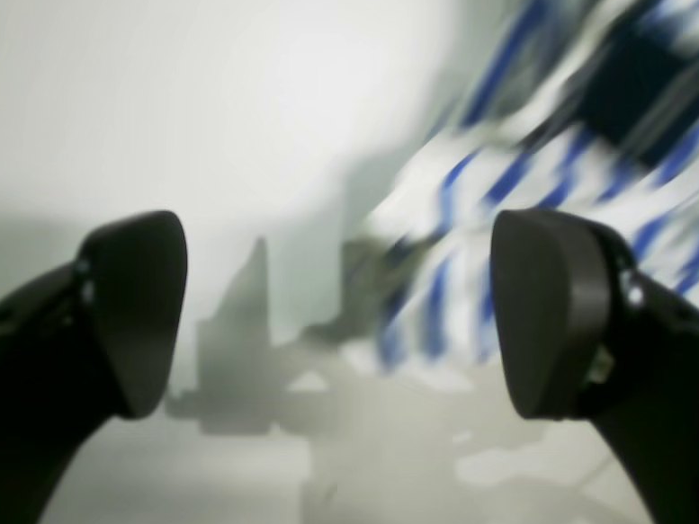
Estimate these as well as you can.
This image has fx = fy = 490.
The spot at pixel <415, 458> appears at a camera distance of 25 centimeters.
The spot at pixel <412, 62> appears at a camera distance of 21 centimeters.
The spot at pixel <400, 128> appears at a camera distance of 21 centimeters.
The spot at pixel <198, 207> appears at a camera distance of 22 centimeters.
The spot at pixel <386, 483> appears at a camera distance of 25 centimeters.
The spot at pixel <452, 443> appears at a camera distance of 25 centimeters.
